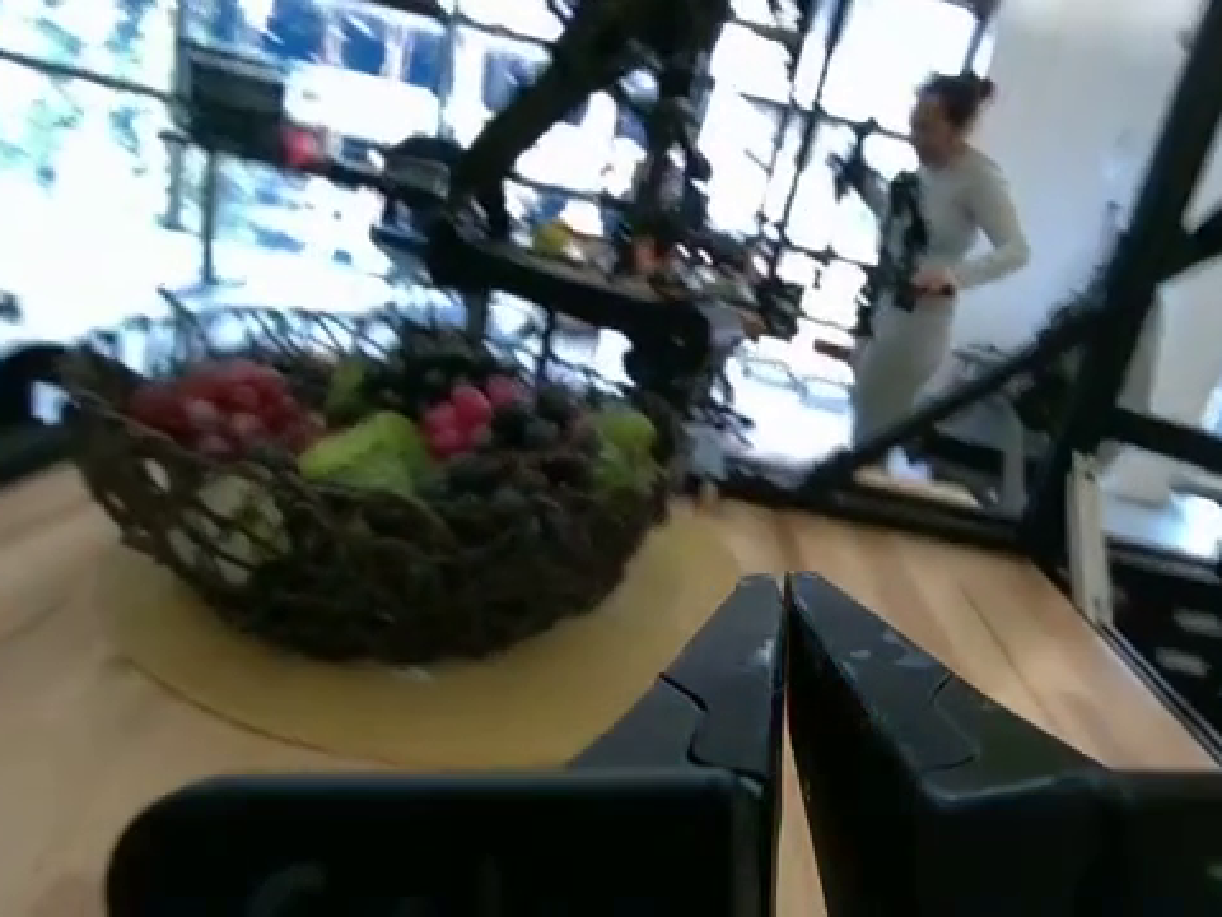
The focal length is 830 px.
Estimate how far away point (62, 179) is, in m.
3.86
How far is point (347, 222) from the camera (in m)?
4.02
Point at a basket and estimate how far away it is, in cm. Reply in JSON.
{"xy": [393, 576], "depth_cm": 33.5}
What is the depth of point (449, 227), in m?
0.76
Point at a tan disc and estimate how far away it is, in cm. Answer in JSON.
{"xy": [505, 711], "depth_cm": 37.9}
